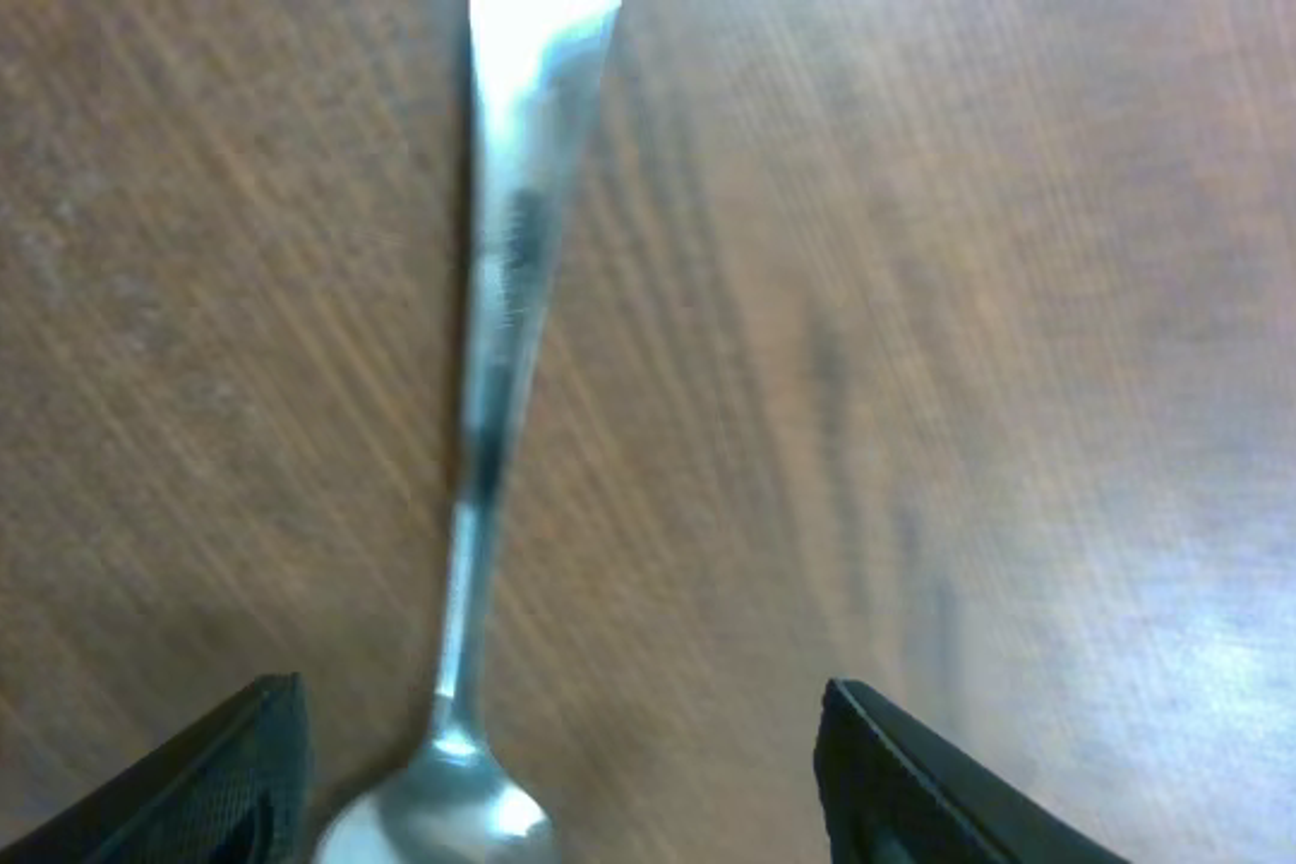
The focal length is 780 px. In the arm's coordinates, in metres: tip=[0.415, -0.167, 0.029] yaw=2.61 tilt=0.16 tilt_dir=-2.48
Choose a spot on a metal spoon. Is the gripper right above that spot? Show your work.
Metal spoon: at (478, 457)
Spot straight below the gripper: (542, 575)
Error right in the image ≈ -0.010 m
Error up in the image ≈ 0.021 m
Image right, in the arm's axes = (cos(yaw), sin(yaw)) = (cos(2.61), sin(2.61)) = (-0.862, 0.507)
Image up, in the arm's axes = (-sin(yaw), cos(yaw)) = (-0.507, -0.862)
Move = error right · image right + error up · image up = -0.010 · (-0.862, 0.507) + 0.021 · (-0.507, -0.862) = (-0.002, -0.023) m
Target = tip + move = (0.415, -0.167) + (-0.002, -0.023) = (0.413, -0.190) m
Distance to move = √((-0.002)² + (-0.023)²) = 0.023 m
Lined up (within 0.02 m)? 0.023 ≥ 0.02, so no
